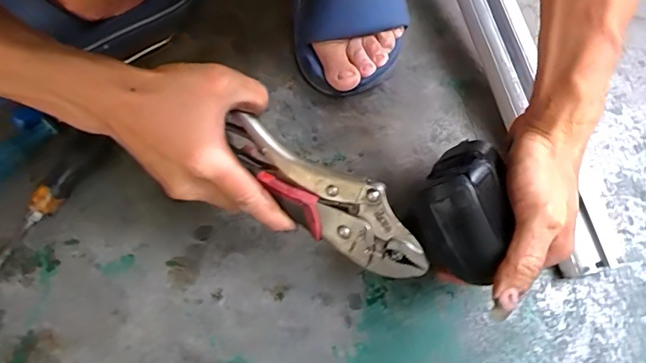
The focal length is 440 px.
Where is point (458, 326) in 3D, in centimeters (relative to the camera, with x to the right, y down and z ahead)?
(11.3, 12.0, 35.4)

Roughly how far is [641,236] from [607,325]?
9.6 cm

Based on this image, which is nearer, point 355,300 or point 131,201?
point 355,300

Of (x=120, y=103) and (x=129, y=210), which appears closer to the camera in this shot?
(x=120, y=103)

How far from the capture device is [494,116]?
1.459 feet

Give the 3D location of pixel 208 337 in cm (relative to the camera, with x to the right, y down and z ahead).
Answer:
(-9.3, 12.9, 36.3)

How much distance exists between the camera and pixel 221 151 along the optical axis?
0.296 metres

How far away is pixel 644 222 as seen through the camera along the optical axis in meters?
0.392

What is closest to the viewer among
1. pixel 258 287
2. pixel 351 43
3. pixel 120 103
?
pixel 120 103

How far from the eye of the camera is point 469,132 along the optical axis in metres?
0.437

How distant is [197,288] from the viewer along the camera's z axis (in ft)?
1.257

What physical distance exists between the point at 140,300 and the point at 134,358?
1.82 inches

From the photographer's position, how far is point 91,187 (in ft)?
1.371

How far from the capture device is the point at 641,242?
15.09 inches

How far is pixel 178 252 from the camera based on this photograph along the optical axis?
0.396 meters

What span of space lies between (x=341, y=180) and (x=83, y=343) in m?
0.252

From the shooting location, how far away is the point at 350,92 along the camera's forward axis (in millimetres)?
453

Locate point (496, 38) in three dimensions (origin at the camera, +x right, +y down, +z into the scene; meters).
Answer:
(0.171, -0.140, 0.423)

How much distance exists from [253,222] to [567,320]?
0.937 feet

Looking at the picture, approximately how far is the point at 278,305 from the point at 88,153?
0.227 meters

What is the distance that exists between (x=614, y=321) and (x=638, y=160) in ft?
0.557

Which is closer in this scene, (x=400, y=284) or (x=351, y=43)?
(x=400, y=284)

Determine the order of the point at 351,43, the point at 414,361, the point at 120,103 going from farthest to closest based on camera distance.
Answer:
the point at 351,43, the point at 414,361, the point at 120,103
